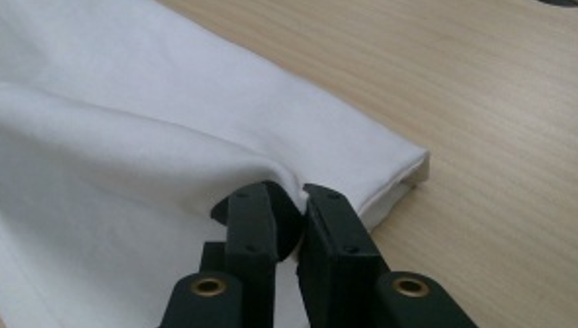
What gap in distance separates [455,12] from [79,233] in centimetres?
28.7

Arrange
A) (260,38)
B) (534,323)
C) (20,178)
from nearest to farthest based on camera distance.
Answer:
1. (534,323)
2. (20,178)
3. (260,38)

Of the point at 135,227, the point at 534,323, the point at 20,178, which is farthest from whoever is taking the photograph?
the point at 20,178

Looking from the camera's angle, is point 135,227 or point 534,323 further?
point 135,227

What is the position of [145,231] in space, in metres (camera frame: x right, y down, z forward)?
(-0.070, 0.033, 0.198)

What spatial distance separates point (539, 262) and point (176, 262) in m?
0.157

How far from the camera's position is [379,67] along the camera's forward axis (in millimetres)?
280

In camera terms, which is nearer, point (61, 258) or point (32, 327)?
point (32, 327)

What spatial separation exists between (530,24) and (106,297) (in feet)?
1.021

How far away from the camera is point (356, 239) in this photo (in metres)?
0.082

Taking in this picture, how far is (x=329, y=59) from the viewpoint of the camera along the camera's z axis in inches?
11.27

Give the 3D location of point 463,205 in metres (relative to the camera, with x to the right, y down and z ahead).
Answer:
(0.082, 0.020, 0.209)

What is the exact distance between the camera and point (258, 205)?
9.4 cm

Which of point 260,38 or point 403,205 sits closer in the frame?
point 403,205

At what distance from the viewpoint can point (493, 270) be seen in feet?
0.613

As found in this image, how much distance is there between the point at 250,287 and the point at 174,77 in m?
0.204

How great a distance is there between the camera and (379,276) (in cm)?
7.7

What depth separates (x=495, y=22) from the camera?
30.9 centimetres

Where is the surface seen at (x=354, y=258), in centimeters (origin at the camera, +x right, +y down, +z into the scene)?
(1.1, 1.7, 7.6)

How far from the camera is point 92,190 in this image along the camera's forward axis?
214 mm

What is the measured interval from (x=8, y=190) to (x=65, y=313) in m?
0.088

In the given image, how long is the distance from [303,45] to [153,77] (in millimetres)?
105

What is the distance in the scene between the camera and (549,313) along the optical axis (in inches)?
6.89
